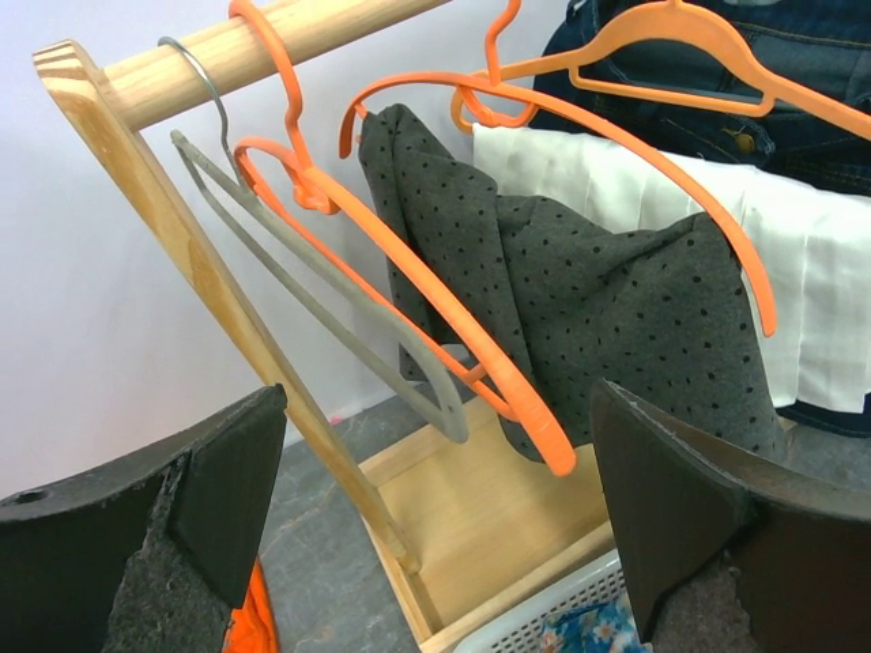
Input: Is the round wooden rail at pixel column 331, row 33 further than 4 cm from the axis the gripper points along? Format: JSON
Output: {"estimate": true}
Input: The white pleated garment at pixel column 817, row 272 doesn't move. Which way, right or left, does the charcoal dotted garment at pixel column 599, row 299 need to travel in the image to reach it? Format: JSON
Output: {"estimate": "right"}
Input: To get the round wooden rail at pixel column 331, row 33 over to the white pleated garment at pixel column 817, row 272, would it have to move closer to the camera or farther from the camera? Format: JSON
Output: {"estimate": "farther"}
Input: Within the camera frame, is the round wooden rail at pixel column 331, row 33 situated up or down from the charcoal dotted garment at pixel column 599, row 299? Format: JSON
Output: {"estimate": "up"}
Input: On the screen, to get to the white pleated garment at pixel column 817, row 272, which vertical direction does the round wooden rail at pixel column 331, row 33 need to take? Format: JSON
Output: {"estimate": "down"}
